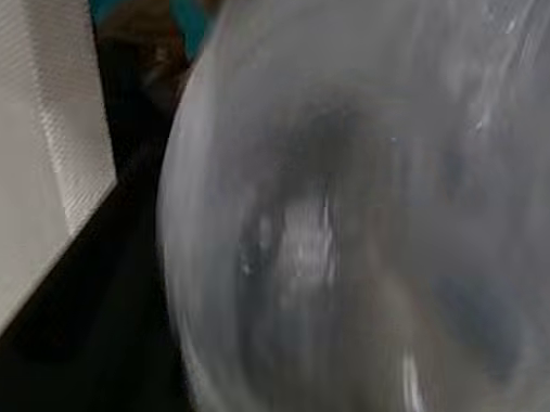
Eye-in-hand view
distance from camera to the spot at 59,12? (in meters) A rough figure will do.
0.13 meters, roughly.
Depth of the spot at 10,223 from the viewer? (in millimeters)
185 millimeters from the camera.
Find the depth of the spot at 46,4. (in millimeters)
Roughly 128 millimeters from the viewpoint.
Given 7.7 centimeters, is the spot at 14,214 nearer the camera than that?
no
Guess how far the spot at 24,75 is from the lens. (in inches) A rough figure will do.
5 inches.
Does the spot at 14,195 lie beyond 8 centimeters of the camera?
yes
